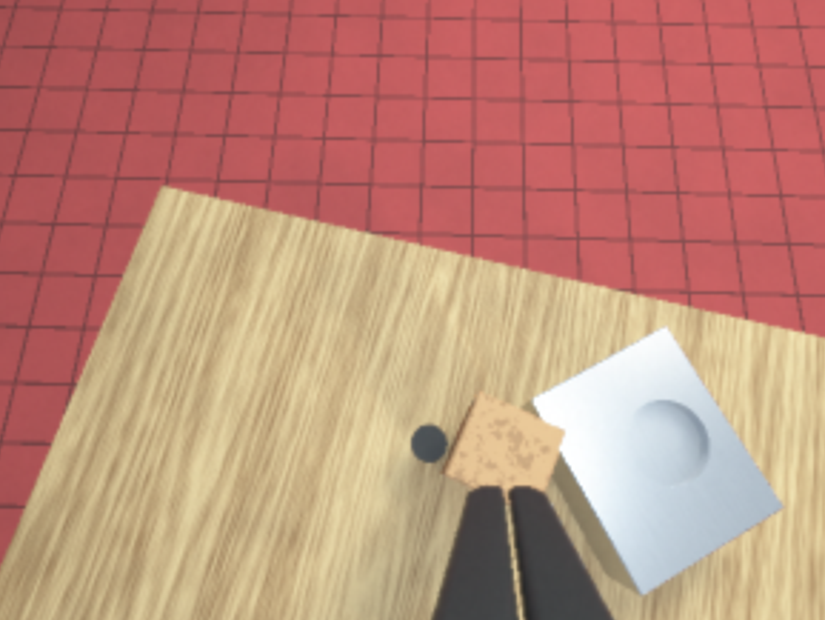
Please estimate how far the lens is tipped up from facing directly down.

about 14 degrees

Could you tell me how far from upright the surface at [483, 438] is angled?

about 90 degrees

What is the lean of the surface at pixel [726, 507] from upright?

about 90 degrees

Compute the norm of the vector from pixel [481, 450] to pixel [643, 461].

about 3 in

